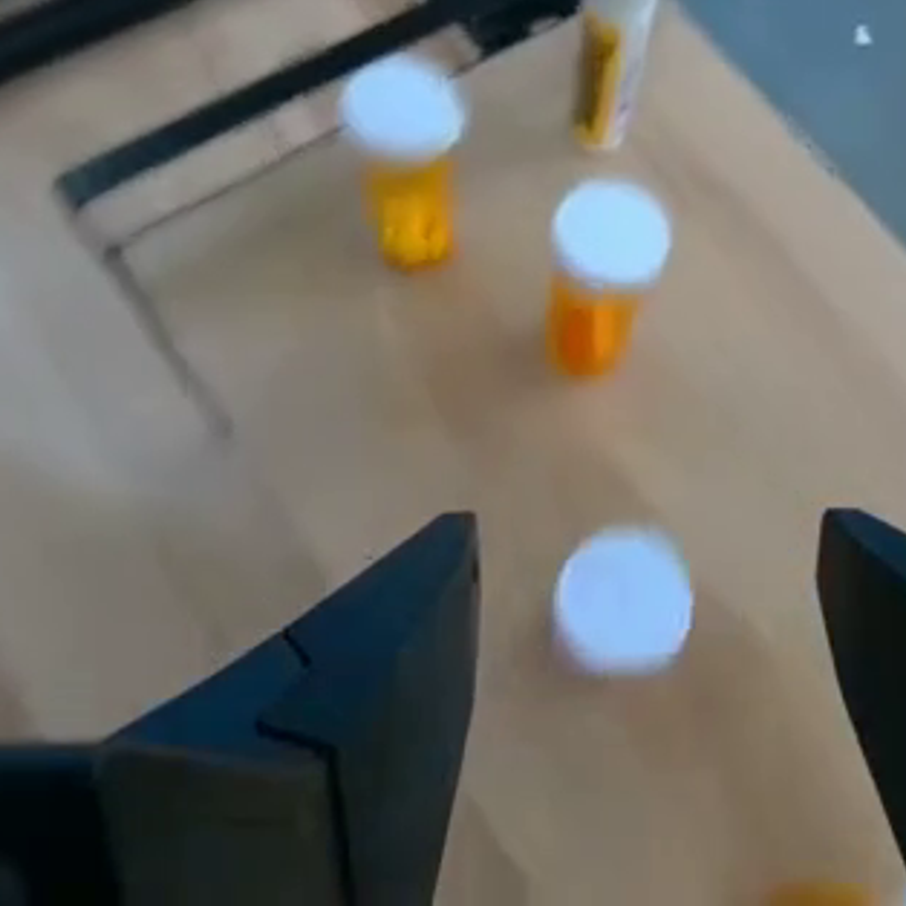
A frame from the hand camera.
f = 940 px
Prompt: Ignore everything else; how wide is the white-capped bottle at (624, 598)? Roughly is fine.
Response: 1 in.

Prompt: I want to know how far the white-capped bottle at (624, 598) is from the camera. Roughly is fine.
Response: 7 in.

